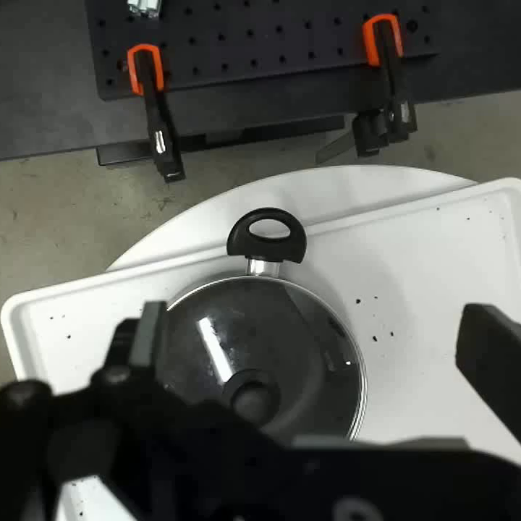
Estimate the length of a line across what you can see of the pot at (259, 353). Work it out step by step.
Real span ~ 19.6 cm
Edge pixels: (193, 287), (361, 359)
Span in pixels = sqrt((361 - 193)**2 + (359 - 287)**2) = 183 px
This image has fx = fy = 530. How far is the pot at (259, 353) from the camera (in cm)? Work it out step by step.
Distance = focal length * real span / span in pixels = 530 * 19.6 / 183 = 56.8 cm
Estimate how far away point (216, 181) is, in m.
1.561
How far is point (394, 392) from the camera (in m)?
0.675
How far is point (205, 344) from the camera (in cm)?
61.6
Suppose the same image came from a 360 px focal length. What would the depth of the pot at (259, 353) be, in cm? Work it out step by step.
Distance = focal length * real span / span in pixels = 360 * 19.6 / 183 = 38.6 cm
